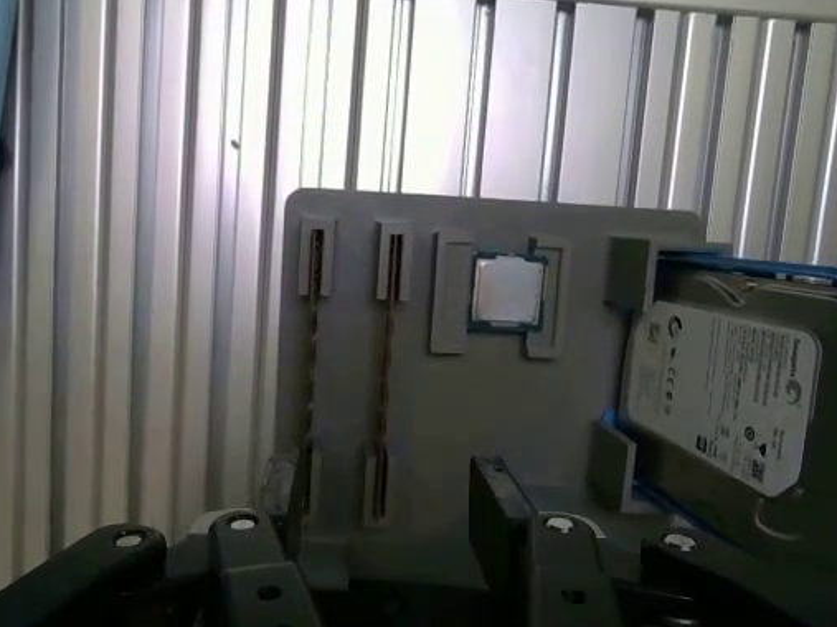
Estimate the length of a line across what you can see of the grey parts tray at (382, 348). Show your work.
Real size: about 16.9 cm
Edges: (279, 385), (614, 403)
Size in pixels = sqrt((614 - 279)^2 + (403 - 385)^2) = 335 px
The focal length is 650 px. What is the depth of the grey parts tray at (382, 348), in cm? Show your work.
Depth = focal length * real size / size in pixels = 650 * 16.9 / 335 = 32.8 cm
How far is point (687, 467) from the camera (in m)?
0.27
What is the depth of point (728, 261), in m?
0.25
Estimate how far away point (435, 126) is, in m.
0.32
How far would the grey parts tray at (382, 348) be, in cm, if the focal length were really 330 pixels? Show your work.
Depth = focal length * real size / size in pixels = 330 * 16.9 / 335 = 16.6 cm
